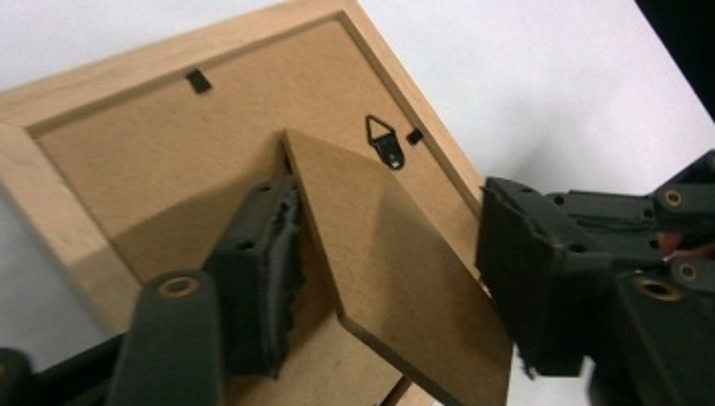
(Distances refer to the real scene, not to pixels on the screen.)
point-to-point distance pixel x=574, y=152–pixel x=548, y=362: 0.215 meters
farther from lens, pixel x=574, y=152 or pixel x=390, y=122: pixel x=574, y=152
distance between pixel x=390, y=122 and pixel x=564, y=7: 0.239 meters
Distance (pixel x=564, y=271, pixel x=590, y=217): 0.080 meters
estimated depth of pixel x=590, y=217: 0.136 meters
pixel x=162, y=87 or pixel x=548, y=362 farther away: pixel x=162, y=87
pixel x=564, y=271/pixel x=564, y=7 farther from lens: pixel x=564, y=7
